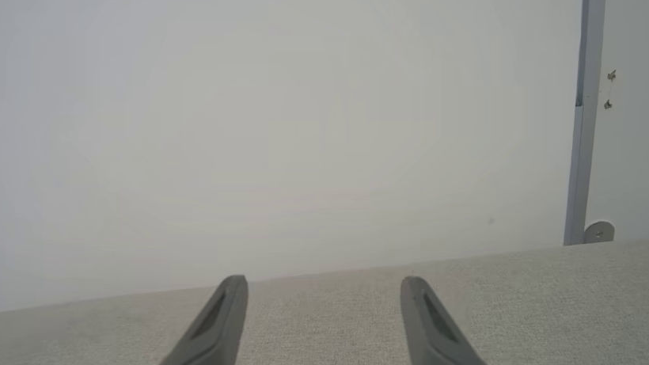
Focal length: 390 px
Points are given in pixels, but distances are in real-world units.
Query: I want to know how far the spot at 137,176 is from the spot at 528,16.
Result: Roughly 556 millimetres.
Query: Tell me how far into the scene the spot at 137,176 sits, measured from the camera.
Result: The depth is 576 millimetres.
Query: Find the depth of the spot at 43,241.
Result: Approximately 627 millimetres.
